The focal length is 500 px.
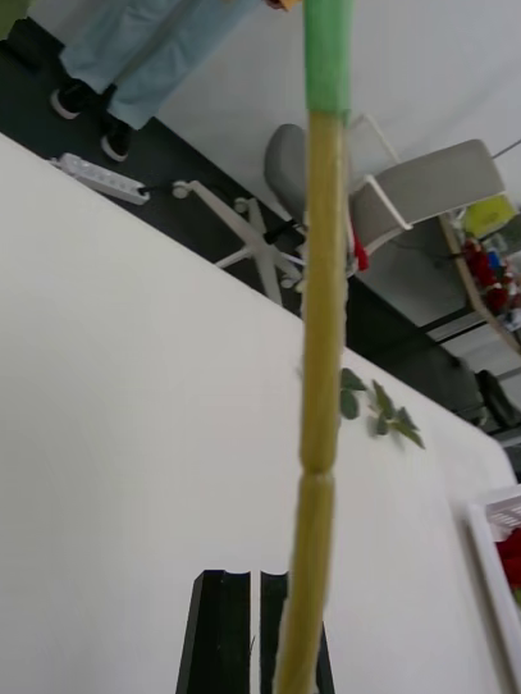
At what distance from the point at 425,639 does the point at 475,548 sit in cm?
26.9

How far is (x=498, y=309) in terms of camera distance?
82.10 inches

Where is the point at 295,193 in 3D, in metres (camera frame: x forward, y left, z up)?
(1.604, -0.111, 0.494)

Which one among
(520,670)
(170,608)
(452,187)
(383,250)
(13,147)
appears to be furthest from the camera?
(383,250)

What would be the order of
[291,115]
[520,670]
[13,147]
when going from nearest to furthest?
[13,147], [520,670], [291,115]

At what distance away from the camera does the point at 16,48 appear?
1529 millimetres

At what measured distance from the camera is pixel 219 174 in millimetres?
2269

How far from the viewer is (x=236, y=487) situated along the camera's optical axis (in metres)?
0.43

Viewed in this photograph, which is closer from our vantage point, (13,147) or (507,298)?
(13,147)

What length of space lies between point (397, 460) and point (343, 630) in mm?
286

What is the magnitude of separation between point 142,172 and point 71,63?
0.41 m

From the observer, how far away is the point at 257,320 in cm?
57.1

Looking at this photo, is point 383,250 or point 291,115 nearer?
point 291,115

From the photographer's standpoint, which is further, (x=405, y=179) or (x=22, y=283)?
(x=405, y=179)

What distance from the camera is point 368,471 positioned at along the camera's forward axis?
0.63m

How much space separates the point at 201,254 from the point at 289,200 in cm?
43.9

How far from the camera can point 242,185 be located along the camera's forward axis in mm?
2352

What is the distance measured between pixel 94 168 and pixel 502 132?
1.77 metres

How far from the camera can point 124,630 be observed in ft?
1.00

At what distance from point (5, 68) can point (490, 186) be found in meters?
1.54

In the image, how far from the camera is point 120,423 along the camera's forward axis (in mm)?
367

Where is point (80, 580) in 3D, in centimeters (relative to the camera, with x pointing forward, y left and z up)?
(29.7, 10.7, -13.8)

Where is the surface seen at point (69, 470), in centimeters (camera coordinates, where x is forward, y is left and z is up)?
(32.1, 12.2, -7.9)
